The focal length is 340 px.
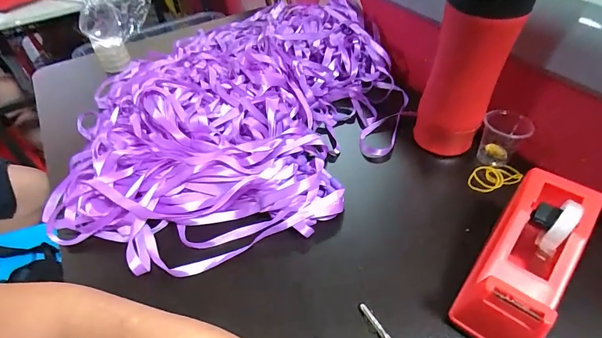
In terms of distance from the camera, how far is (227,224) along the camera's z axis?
36.9 centimetres

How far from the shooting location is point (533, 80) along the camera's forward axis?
37.5cm

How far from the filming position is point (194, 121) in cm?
43.1

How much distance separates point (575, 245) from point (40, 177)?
3.763 ft

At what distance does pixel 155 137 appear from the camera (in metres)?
0.398

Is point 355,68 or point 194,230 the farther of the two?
point 355,68

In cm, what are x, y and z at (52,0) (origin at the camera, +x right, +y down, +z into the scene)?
(-74.2, -50.5, 102.7)

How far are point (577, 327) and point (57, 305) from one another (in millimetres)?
559

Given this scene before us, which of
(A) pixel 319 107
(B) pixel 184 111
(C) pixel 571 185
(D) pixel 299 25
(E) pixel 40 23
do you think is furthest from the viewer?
(E) pixel 40 23

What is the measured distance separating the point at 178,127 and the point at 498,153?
0.398m

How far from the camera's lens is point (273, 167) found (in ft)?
1.202

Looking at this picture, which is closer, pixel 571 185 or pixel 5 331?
pixel 5 331

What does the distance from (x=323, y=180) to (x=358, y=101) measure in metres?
0.195

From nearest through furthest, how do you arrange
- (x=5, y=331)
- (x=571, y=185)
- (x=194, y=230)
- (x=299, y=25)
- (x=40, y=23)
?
1. (x=5, y=331)
2. (x=571, y=185)
3. (x=194, y=230)
4. (x=299, y=25)
5. (x=40, y=23)

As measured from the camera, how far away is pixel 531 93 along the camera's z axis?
38.4cm

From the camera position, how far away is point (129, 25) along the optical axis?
0.596 m

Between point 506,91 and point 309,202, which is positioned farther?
point 506,91

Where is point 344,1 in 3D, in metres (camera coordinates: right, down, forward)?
(0.076, -0.290, 0.594)

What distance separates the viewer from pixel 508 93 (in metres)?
0.396

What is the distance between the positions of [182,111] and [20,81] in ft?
3.561

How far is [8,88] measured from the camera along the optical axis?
3.782 feet

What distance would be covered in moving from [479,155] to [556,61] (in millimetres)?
130

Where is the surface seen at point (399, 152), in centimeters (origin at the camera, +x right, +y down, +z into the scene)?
(14.5, -2.5, 50.5)
